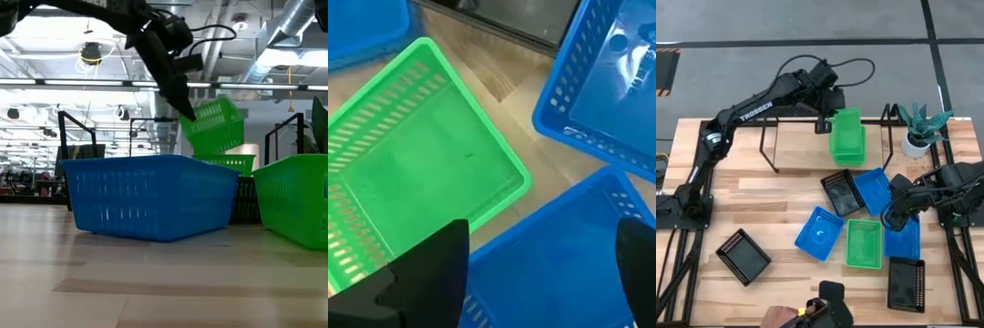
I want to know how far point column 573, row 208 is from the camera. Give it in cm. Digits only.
26.5
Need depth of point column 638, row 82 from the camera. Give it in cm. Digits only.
25.2
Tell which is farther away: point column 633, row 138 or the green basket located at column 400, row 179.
green basket located at column 400, row 179
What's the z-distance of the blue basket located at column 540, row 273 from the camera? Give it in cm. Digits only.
27.3
